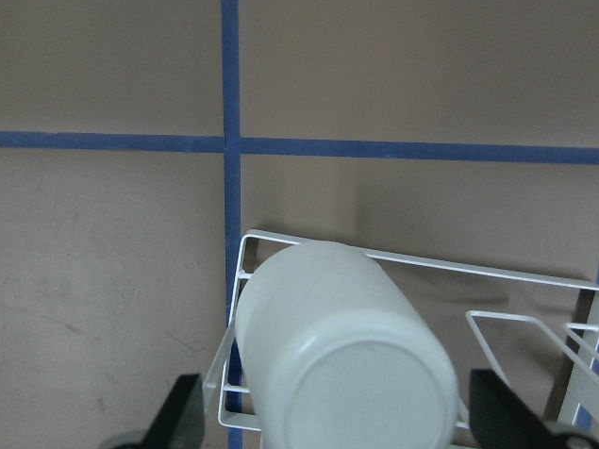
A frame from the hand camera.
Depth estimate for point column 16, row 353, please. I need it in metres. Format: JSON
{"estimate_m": 0.299}

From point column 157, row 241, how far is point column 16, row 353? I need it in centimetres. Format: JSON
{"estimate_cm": 13.0}

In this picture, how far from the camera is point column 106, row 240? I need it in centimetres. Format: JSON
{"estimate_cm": 28.1}

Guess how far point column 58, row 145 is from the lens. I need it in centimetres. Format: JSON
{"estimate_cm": 27.0}

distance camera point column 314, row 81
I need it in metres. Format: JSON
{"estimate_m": 0.258}

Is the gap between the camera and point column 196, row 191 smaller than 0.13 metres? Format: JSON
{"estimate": false}

